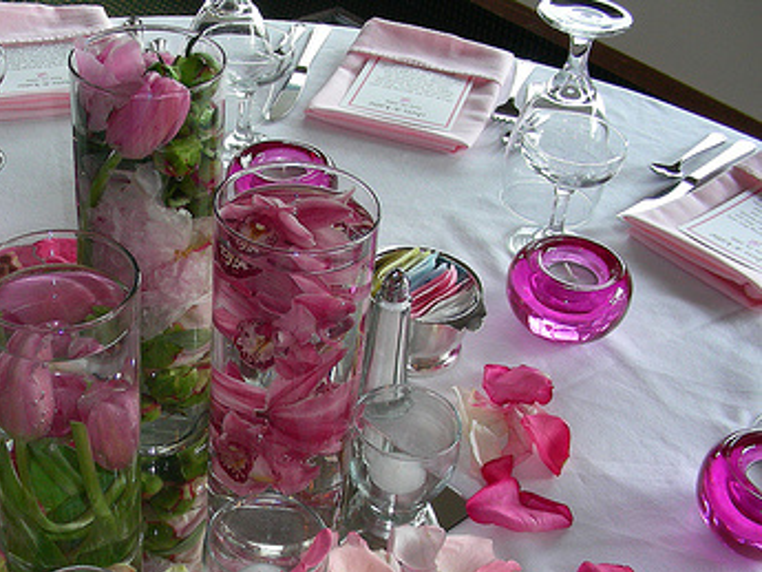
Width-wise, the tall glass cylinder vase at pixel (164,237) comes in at 0.09m.
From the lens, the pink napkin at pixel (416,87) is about 1.53m away.
